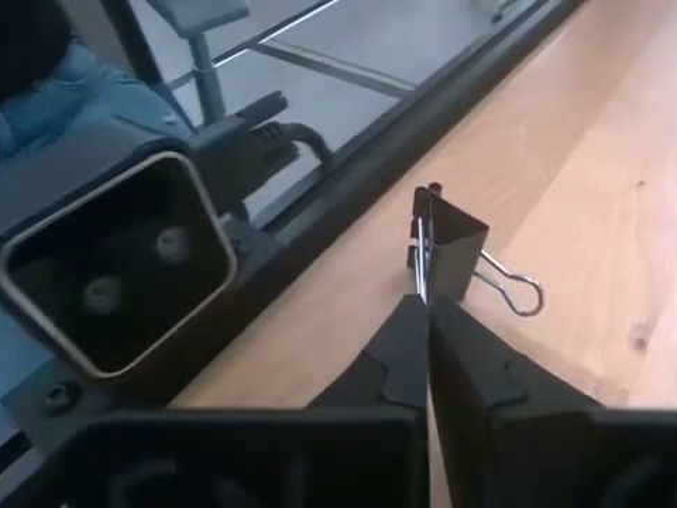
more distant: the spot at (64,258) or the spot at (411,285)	the spot at (411,285)
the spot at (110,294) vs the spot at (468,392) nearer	the spot at (468,392)
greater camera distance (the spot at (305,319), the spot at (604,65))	the spot at (604,65)
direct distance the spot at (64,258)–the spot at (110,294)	1 centimeter
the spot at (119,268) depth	9 centimeters
